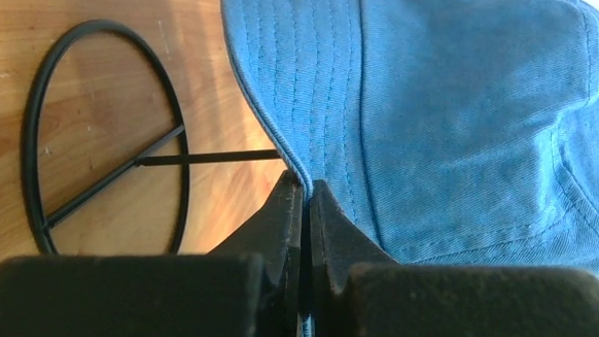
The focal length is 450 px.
- How far is the blue hat laterally from where the fingertips are (inches)? Leave out the unit. Positive means right.
= 1.8
- Estimate the camera's range to the blue hat. In inches, please. Leave out the unit.
= 6.3
